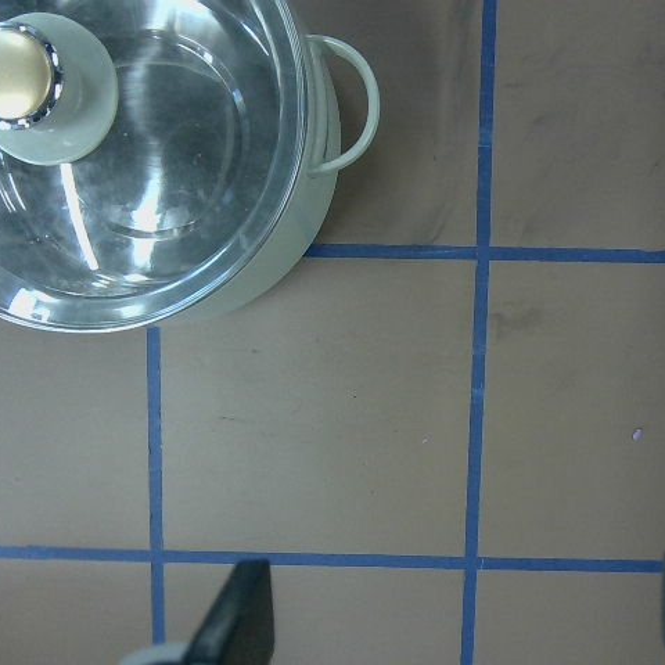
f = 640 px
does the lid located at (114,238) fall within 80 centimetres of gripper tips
Yes
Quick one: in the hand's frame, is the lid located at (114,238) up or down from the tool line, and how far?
9.4 centimetres up
